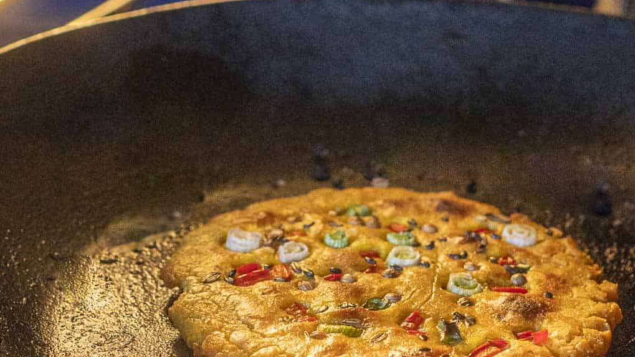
What is the distance between the camera and the golden brown crust?
Answer:
Approx. 45 centimetres.
